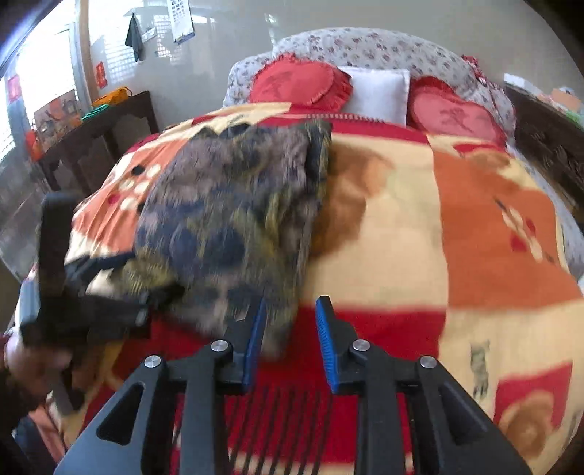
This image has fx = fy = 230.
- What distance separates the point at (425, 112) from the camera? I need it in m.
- Close to 0.586 metres.
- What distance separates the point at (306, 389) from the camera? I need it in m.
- Close to 0.131 metres.
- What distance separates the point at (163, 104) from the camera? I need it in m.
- Close to 1.254 metres.
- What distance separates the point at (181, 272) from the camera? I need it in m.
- Close to 0.180 metres.
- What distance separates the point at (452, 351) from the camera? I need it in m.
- Close to 0.133 metres.
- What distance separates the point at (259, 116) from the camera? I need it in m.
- Close to 0.419 metres.
